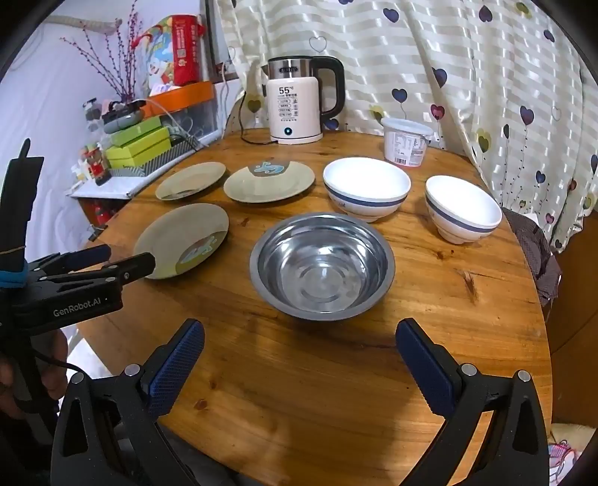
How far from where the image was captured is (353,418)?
0.442 feet

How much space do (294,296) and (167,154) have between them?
0.615m

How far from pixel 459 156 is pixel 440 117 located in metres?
0.132

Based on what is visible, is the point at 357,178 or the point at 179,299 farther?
the point at 357,178

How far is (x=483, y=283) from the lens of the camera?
0.675ft

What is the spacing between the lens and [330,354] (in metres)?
0.175

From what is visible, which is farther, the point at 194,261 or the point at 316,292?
the point at 194,261

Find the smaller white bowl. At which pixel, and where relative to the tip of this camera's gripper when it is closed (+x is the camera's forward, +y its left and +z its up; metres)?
(464, 209), offset (0.129, -0.232, 0.099)

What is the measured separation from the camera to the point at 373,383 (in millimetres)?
153

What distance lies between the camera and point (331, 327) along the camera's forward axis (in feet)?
0.636

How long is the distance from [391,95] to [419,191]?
1.306ft

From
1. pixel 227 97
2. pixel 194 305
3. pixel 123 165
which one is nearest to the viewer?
pixel 194 305

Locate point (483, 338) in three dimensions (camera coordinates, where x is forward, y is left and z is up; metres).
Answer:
(0.161, -0.182, -0.084)

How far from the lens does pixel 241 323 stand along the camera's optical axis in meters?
0.201

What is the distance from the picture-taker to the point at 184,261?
25.5 centimetres

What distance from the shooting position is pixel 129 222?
350 millimetres

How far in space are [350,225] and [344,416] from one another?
0.180 meters

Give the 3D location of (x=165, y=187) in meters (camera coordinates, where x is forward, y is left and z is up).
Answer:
(0.398, 0.273, 0.136)

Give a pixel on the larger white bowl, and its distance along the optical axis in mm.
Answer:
(366, 187), 293 mm
